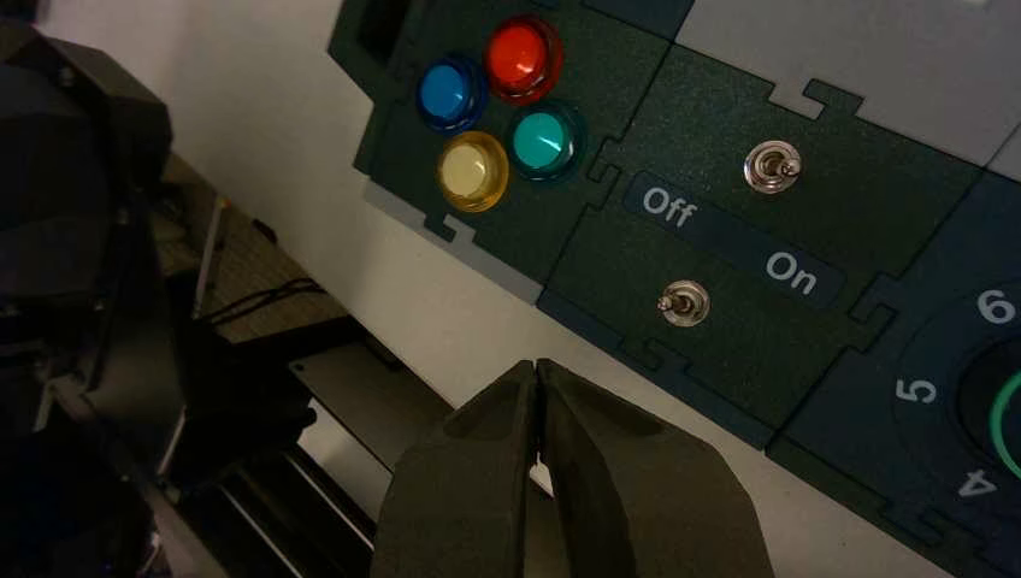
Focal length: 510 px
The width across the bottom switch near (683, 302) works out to 2 cm.
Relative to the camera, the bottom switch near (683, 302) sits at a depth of 18 cm.
